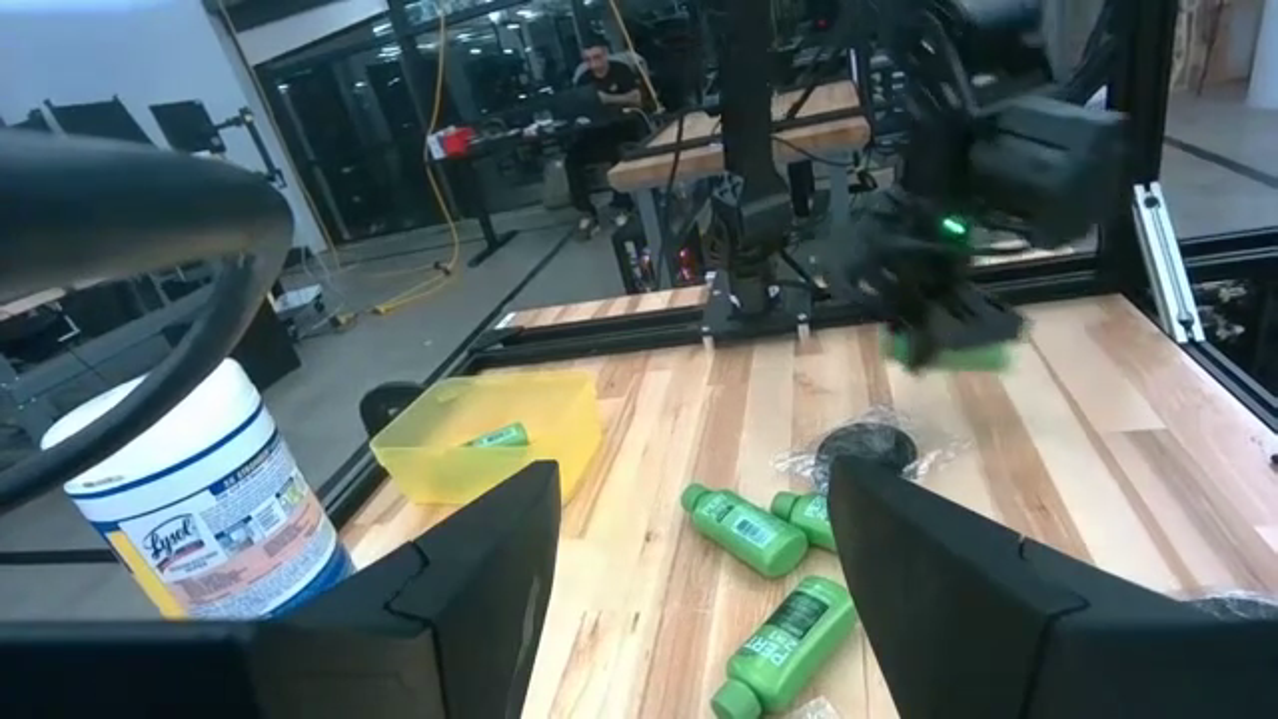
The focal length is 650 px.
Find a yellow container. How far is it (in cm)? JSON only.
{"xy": [446, 472], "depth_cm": 56.4}
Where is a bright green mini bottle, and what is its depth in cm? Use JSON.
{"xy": [801, 508], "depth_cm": 43.9}
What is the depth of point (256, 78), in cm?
469.2
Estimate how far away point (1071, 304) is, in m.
0.65
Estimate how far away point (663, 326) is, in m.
0.81
